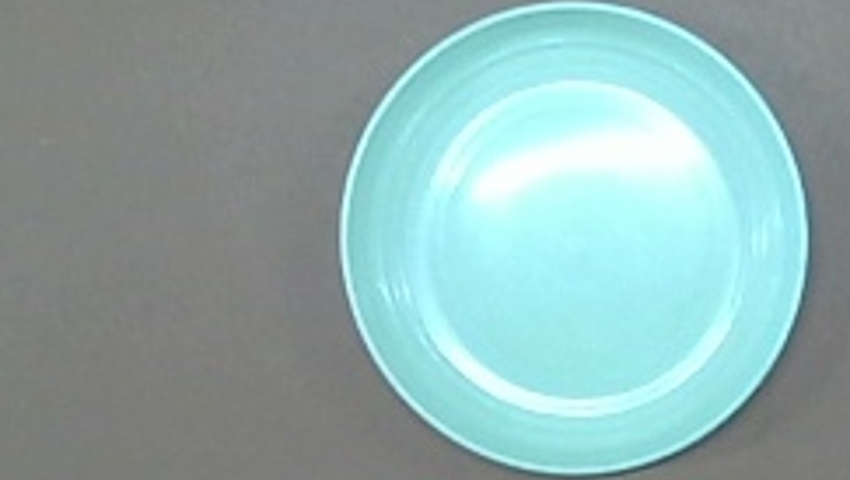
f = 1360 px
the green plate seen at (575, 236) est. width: 197 mm.
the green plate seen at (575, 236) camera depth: 585 mm.
